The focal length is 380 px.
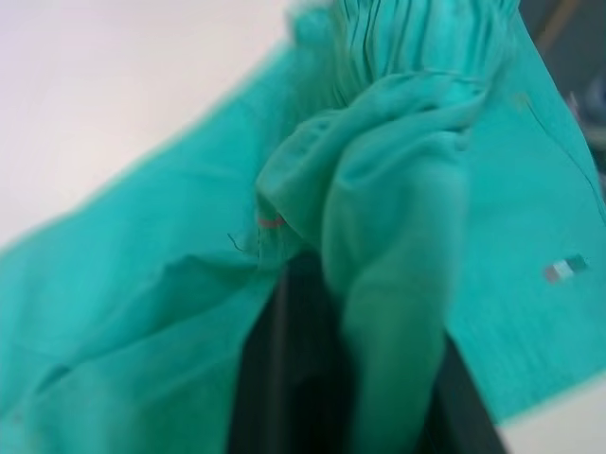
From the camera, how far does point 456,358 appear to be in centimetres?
6.5
